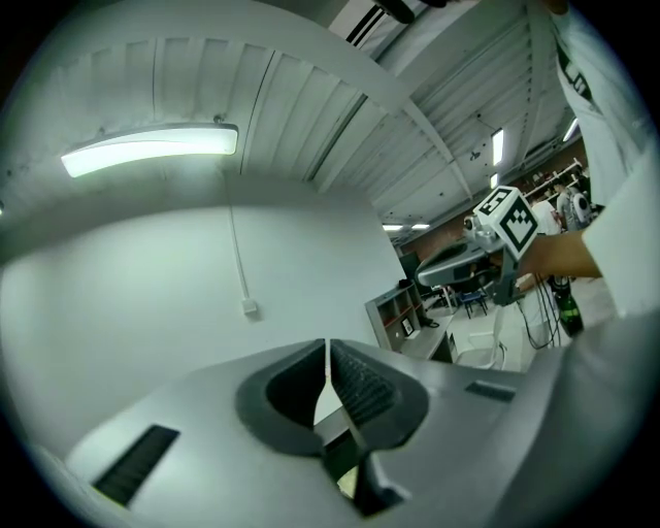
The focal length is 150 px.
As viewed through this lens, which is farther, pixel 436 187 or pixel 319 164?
pixel 436 187

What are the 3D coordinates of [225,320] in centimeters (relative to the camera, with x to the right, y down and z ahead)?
(-66.7, 36.0, 85.4)

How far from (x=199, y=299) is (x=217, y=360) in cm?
39.5

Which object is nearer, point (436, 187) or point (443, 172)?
point (443, 172)

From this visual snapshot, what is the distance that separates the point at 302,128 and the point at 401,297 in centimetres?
208.7

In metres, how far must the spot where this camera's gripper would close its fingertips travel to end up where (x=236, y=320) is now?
1.041

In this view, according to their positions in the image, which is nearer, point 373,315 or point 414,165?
point 373,315

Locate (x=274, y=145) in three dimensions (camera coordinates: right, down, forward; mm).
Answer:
(-501, -1080, 1177)

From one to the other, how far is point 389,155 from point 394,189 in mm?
980

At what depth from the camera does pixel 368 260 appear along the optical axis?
1.799m

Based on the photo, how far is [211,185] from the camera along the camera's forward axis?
3.630 feet

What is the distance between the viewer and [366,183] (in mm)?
2253

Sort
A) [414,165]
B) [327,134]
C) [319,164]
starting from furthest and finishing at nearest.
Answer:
[414,165], [319,164], [327,134]

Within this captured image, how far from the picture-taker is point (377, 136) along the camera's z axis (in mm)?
1414

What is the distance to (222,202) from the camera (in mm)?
1113

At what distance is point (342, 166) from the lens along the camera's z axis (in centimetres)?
142.7

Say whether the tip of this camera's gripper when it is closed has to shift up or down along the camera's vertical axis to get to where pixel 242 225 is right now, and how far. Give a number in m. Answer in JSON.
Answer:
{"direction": "up", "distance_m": 0.368}

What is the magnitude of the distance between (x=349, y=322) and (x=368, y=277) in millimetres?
567

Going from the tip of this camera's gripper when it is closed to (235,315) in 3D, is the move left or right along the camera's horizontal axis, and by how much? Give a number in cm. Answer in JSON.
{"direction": "left", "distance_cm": 62.2}

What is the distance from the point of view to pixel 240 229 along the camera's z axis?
1129mm

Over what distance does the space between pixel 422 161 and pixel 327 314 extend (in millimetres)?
2624

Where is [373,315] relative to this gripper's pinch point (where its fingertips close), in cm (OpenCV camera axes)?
(43.0, 45.6, 136.6)

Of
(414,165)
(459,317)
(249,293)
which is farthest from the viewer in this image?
(459,317)

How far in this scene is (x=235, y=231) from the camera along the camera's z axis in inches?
43.31

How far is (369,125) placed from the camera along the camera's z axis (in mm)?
1081

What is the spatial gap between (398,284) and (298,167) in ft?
6.145

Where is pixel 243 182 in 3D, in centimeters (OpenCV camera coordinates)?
(-83.2, -79.7, 129.6)
